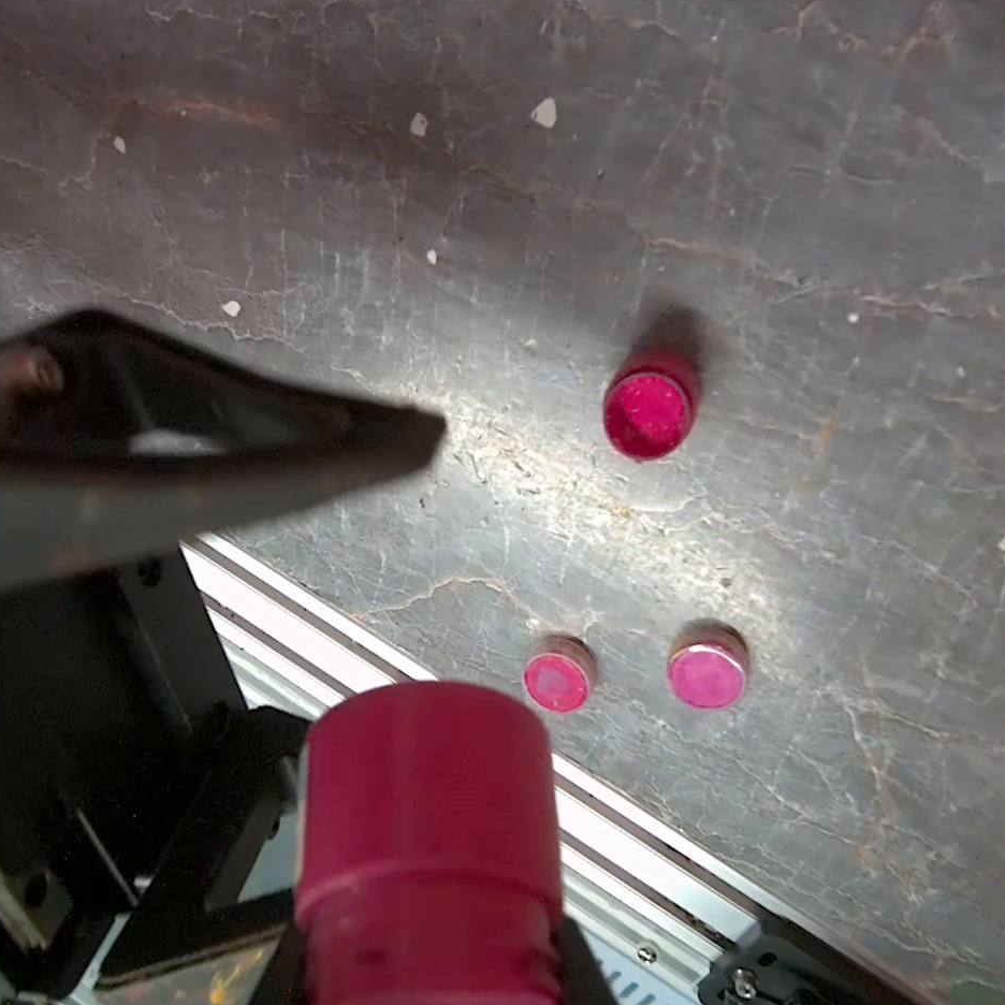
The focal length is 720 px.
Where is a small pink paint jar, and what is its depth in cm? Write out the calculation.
Pixel: (424, 818)
Endpoints: (299, 871), (562, 871)
Apparent size = 562 − 299 = 263 px
Real size ≈ 3.1 cm
Distance from the camera = focal length × real size / apparent size = 720 × 3.1 / 263 = 8.5 cm
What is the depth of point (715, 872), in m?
0.388
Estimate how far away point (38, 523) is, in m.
0.092
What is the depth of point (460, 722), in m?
0.088
